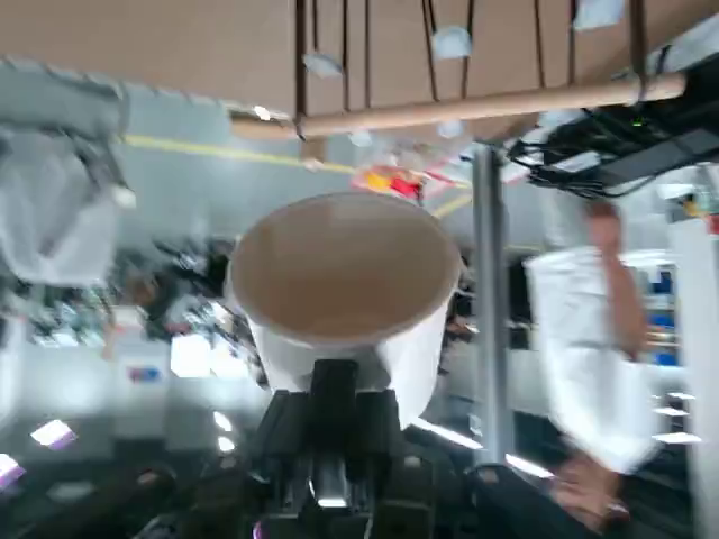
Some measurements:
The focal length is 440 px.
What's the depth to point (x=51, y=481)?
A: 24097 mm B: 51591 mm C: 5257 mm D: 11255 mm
C
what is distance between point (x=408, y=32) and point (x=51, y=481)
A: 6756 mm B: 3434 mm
A
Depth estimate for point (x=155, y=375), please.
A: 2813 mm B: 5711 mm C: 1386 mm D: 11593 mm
B
